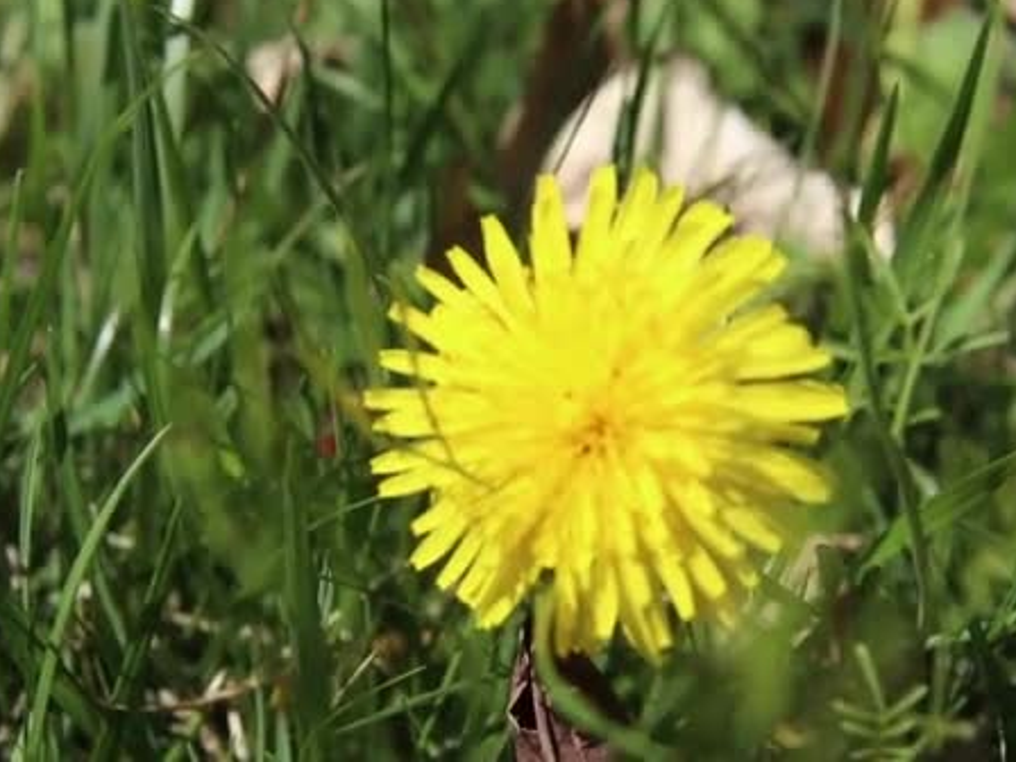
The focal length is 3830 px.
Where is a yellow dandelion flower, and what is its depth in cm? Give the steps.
Location: (602, 413)
Endpoints: (479, 622), (729, 218)
Span in the image = √((729 - 479)² + (622 - 218)²) = 475 px
Actual span ≈ 3.9 cm
Depth = focal length × actual span / span in the image = 3830 × 3.9 / 475 = 31.4 cm
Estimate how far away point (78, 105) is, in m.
0.43
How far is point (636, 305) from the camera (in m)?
0.32
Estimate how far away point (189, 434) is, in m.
0.36
